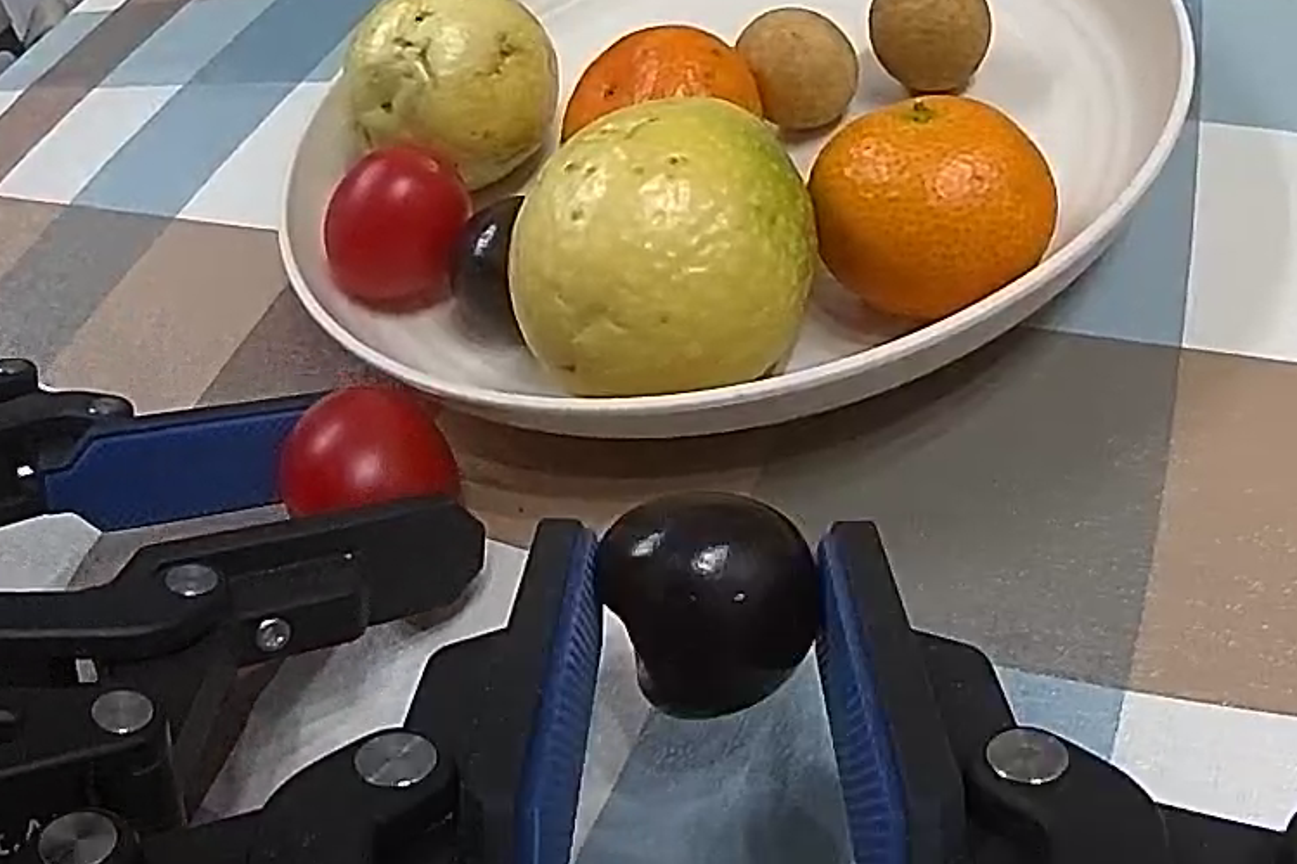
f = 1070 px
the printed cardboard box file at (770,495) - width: No printed cardboard box file visible.
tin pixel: Can't see any tin.
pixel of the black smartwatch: Black smartwatch not visible.
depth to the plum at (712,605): 11.1 cm.
